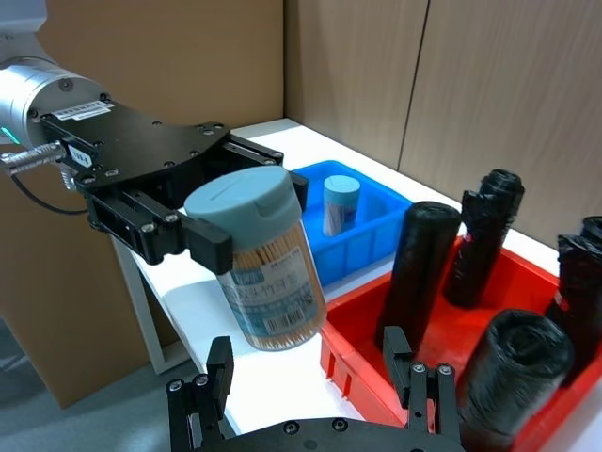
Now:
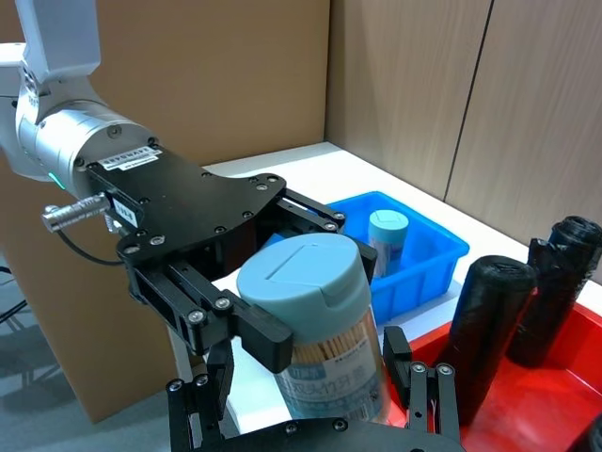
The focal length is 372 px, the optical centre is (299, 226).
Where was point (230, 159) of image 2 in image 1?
hidden
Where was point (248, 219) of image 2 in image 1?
[195, 157]
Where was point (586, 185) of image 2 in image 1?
[518, 148]
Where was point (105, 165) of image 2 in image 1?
[59, 116]
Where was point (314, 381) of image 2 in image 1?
[255, 285]
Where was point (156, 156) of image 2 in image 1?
[108, 109]
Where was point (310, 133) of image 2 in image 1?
[270, 110]
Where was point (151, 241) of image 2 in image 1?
[106, 173]
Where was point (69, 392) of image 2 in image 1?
[35, 379]
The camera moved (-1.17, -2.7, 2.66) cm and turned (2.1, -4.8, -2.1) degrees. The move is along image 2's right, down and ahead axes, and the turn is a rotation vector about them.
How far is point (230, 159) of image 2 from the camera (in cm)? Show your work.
In image 1: hidden, so can't triangulate
Depth by eye: about 84.6 cm
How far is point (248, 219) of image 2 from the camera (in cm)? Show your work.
In image 1: (195, 157)
Lens distortion: small
Without the rotation = (195, 157) rotated by (-2.1, 4.8, 2.1) degrees = (231, 169)
Shift in y = 169 - 219 = -50 px
Pixels from centre = 169 - 226 = -57 px
Depth = (focal length * move down - pixels from centre * move ahead) / shift = (372 * (-2.7) - (-57) * 2.66) / (-50) = (-1004.4 - (-151.62)) / (-50) = -852.78 / (-50) = 17.1 cm
